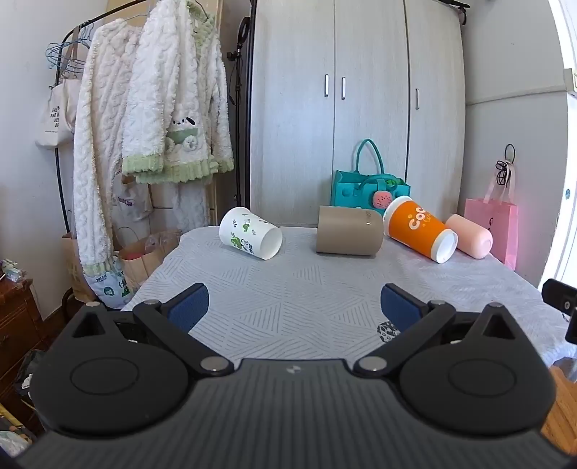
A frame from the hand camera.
The surface at [354, 135] lies at roughly 1.076 m from the camera.
Looking at the surface at [322, 148] and the surface at [422, 324], what sits nearer the lens is the surface at [422, 324].
The distance from the camera to the surface at [462, 322] comes out to 0.074 m.
The surface at [466, 74] lies at roughly 1.024 m from the camera.
